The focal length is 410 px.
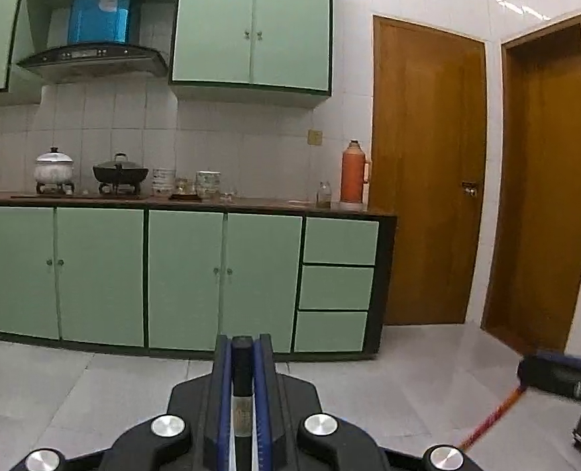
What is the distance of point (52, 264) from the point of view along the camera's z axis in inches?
68.83

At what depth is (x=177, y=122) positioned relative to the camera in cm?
225.1

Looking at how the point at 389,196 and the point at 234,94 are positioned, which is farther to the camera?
the point at 389,196

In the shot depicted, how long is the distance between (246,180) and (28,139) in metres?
1.418

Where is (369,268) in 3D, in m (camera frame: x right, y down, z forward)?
(0.393, 0.161, 1.991)

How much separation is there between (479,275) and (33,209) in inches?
112.14

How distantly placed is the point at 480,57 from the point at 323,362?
2.320 m

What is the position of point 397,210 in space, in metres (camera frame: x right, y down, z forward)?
(0.696, -0.164, 2.566)

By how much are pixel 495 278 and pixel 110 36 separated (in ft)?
9.397

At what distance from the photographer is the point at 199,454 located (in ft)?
0.240

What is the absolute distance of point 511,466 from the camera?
118.5 centimetres

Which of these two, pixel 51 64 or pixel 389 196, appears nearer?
pixel 51 64

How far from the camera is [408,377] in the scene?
75.66 inches

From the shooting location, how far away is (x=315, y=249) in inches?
76.17

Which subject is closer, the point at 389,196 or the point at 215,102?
the point at 215,102

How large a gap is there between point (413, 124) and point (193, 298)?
68.45 inches

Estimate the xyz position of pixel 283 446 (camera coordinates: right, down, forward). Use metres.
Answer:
(-0.001, 0.044, 0.077)

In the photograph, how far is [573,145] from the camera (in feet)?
6.443

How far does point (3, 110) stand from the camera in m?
2.035

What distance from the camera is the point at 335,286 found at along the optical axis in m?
1.982

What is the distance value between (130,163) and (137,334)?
0.900 metres
